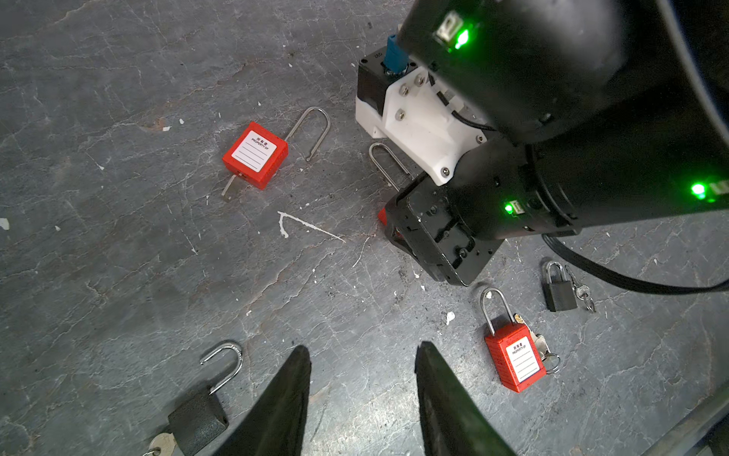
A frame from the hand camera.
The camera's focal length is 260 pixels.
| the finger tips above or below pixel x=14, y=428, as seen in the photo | above |
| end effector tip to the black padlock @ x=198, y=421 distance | 175 millimeters |
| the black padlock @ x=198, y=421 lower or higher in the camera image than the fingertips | lower |
